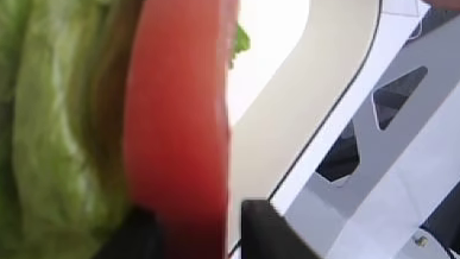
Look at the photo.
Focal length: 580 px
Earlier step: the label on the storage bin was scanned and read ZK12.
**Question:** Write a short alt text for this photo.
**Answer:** A blurry close-up of a red object beside leafy green material, with a pale surface and a grey frame with cut-outs behind.

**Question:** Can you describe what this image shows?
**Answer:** A blurred red shape runs down the middle, with pale green leafy material on the left, a white and cream surface behind it, and a light grey structure with dark openings on the right.

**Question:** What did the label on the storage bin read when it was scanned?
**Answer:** The storage bin's label read ZK12.

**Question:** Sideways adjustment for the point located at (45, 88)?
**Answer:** 2.8 cm to the left

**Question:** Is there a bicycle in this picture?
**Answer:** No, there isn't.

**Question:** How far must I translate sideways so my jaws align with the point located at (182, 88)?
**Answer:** 0.4 cm to the left

